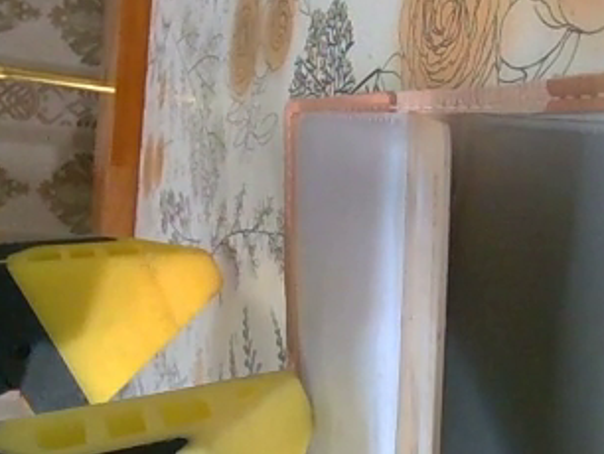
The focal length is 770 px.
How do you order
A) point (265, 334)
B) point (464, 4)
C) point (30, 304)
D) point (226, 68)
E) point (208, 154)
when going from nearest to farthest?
point (464, 4) → point (265, 334) → point (30, 304) → point (226, 68) → point (208, 154)

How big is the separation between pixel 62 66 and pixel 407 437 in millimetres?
609

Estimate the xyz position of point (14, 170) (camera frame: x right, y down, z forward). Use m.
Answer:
(-0.231, -0.045, 0.673)

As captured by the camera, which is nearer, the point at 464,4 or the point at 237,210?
the point at 464,4

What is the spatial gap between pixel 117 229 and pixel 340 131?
1.258ft

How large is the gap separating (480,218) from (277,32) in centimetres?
14.0

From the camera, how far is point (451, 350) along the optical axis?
11.9 centimetres

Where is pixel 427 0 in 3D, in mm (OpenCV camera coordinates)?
(23, -42, 143)

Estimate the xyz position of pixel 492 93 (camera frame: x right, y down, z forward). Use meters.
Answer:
(0.029, -0.020, 0.115)

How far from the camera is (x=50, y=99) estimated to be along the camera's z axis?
2.222 ft

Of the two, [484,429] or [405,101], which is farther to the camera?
[405,101]

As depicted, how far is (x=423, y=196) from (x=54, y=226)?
605 mm

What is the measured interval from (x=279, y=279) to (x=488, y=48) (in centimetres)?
11.3

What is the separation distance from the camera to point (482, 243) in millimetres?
111

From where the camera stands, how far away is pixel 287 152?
18.7 centimetres

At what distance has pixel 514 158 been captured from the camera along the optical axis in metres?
0.105

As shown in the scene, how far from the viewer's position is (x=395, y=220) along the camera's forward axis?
13.4cm

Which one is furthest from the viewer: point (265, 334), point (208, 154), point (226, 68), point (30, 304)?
point (208, 154)

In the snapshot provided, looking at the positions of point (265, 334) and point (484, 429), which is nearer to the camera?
point (484, 429)

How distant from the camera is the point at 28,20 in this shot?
0.664 m

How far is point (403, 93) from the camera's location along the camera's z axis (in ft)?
0.457

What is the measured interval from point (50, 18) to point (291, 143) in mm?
545

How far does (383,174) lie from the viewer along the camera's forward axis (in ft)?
0.455
